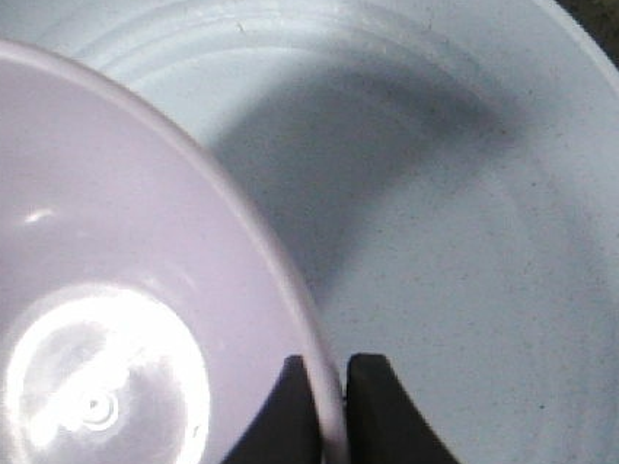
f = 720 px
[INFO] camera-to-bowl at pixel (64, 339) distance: 168 millimeters
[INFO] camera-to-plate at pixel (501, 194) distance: 179 millimeters
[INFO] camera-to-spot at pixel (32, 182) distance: 152 millimeters
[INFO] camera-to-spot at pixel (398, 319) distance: 183 millimeters
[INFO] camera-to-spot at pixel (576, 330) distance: 171 millimeters
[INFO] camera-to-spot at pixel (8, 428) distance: 169 millimeters
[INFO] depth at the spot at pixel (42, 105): 125 millimeters
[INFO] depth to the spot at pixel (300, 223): 192 millimeters
